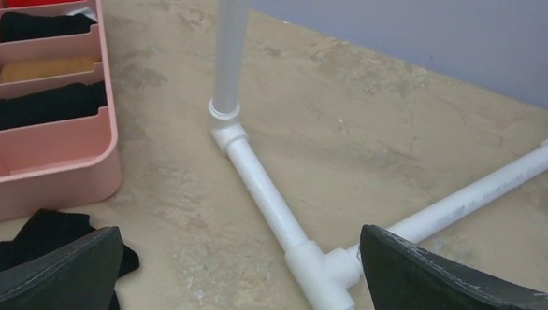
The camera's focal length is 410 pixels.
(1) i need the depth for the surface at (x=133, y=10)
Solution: about 557 millimeters
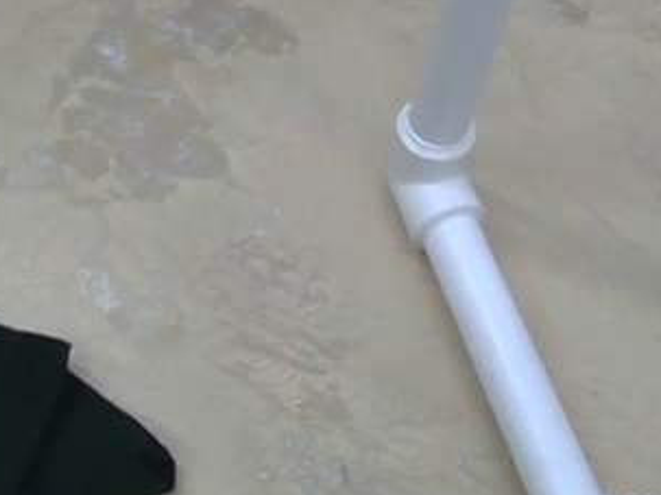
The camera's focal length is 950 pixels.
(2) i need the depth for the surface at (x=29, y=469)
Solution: about 330 millimeters
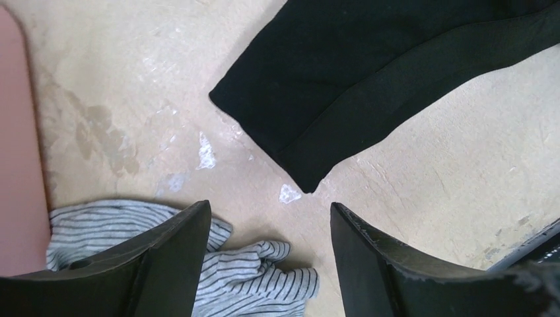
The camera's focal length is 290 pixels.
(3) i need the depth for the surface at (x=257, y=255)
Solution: about 215 millimeters
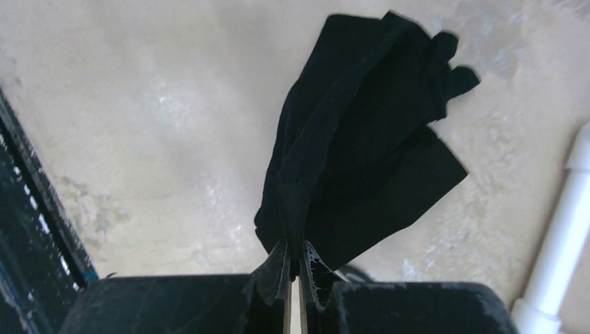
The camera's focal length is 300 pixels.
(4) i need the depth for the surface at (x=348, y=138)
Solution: about 264 millimeters
